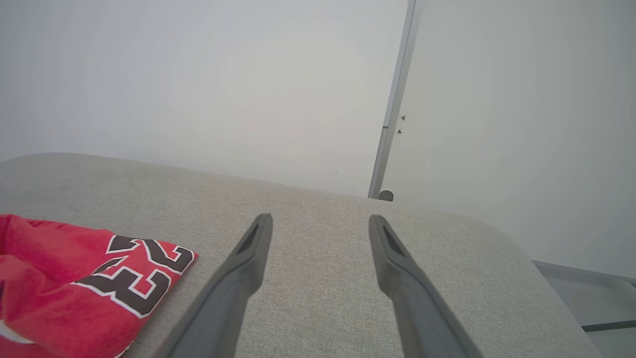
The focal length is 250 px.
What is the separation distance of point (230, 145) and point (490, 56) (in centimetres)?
68.8

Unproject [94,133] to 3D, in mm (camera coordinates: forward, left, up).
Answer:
(713, 675, 141)

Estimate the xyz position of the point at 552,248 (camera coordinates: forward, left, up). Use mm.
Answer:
(738, -730, -213)

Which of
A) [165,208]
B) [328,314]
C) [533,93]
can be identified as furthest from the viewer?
[533,93]

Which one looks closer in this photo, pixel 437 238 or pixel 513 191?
pixel 437 238

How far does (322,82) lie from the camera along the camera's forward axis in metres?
0.58

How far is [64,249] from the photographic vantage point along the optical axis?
227 millimetres

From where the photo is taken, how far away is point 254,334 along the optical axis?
214 millimetres

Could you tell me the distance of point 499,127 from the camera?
62.0 cm

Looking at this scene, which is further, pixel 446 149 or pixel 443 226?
pixel 446 149

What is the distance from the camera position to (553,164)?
631 mm

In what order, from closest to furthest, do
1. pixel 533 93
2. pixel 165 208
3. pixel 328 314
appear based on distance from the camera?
pixel 328 314 < pixel 165 208 < pixel 533 93

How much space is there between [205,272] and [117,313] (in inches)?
3.45

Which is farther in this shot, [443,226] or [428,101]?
[428,101]

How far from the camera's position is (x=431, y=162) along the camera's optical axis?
0.70m

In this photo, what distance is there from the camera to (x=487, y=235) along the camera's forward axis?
0.39 metres

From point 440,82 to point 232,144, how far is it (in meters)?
0.57

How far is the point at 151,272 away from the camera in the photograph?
218mm

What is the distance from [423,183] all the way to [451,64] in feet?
1.09

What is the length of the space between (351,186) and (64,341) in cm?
61.7

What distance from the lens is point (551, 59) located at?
52.7 centimetres

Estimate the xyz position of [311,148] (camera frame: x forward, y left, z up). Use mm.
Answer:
(667, 17, 84)

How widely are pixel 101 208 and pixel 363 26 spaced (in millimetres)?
576
